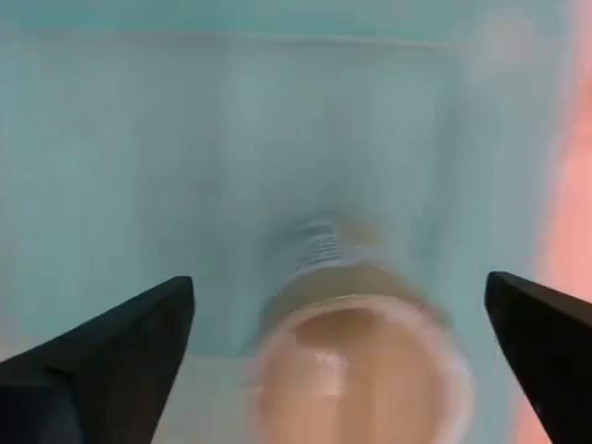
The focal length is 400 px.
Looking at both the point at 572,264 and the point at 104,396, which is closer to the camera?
the point at 104,396

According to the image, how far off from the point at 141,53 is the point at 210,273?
0.371 feet

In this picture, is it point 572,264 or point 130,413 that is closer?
point 130,413

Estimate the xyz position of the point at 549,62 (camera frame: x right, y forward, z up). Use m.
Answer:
(0.121, 0.189, 0.076)

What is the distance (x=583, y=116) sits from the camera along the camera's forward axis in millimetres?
193

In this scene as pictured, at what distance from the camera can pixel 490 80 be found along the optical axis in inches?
7.51

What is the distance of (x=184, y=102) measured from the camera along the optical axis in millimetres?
195

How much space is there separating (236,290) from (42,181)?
0.11 metres

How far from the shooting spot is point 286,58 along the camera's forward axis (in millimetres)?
190

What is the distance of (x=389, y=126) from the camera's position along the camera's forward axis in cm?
19.6

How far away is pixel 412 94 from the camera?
0.631 feet

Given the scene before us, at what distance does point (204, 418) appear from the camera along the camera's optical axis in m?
0.23

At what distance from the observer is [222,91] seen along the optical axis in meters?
0.19

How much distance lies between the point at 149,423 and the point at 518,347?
0.08 meters

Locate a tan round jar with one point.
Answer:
[360, 352]

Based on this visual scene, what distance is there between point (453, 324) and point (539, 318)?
0.14m

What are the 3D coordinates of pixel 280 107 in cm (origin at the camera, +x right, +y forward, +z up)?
(-0.8, 19.5, 5.5)
